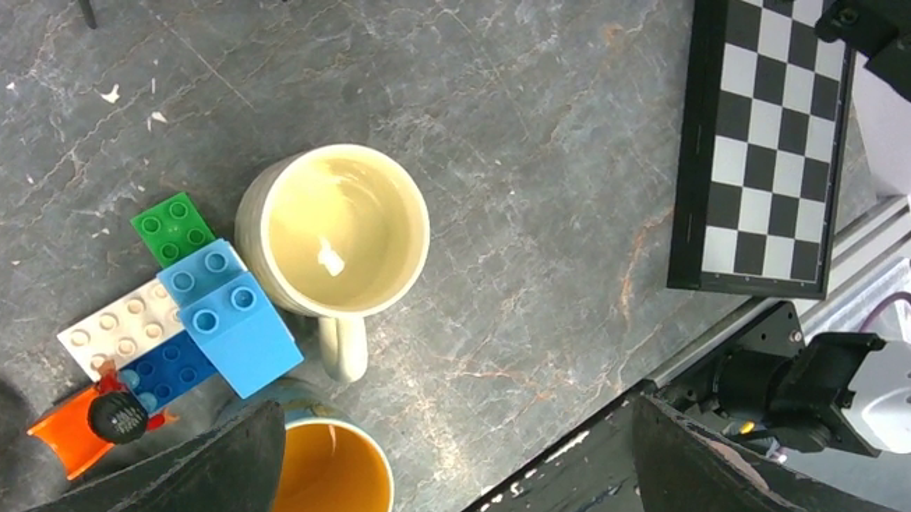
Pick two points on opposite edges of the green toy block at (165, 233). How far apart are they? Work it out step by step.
Physical span ~ 3.2 cm
Edges: (146, 245), (199, 213)
Span in pixels = sqrt((199 - 146)**2 + (245 - 213)**2) = 62 px
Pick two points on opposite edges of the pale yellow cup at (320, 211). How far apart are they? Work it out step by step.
Physical span ~ 9.2 cm
Edges: (281, 160), (391, 303)
Span in pixels = sqrt((391 - 281)**2 + (303 - 160)**2) = 180 px
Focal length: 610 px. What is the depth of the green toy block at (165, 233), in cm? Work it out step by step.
Depth = focal length * physical span / span in pixels = 610 * 3.2 / 62 = 31.5 cm
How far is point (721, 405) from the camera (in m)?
0.53
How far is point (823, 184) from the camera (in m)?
0.53
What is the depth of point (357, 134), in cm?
39.4
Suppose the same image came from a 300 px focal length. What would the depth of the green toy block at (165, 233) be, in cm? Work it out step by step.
Depth = focal length * physical span / span in pixels = 300 * 3.2 / 62 = 15.5 cm
